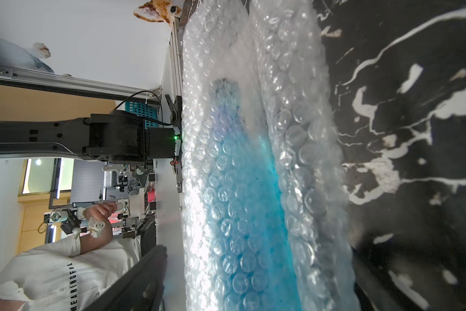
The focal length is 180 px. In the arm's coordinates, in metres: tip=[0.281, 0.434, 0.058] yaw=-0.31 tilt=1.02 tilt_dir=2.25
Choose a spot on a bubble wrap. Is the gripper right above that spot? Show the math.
Bubble wrap: pixel (240, 275)
Going straight down, the gripper lands at: (280, 244)
Error right in the picture ~ -0.011 m
Error up in the picture ~ -0.015 m
Picture right, in the arm's axes = (cos(yaw), sin(yaw)) = (cos(-0.31), sin(-0.31)) = (0.952, -0.305)
Picture up, in the arm's axes = (-sin(yaw), cos(yaw)) = (0.305, 0.952)
Move = error right * picture right + error up * picture up = -0.011 * (0.952, -0.305) + (-0.015) * (0.305, 0.952) = (-0.015, -0.011) m
Target = tip + move = (0.281, 0.434) + (-0.015, -0.011) = (0.266, 0.423) m
Distance to move = sqrt((-0.015)**2 + (-0.011)**2) = 0.019 m
Lined up (within 0.02 m)? 0.019 < 0.02, so yes
